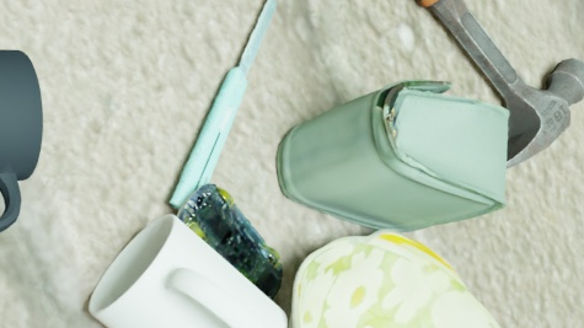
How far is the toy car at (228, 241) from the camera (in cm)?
69.7
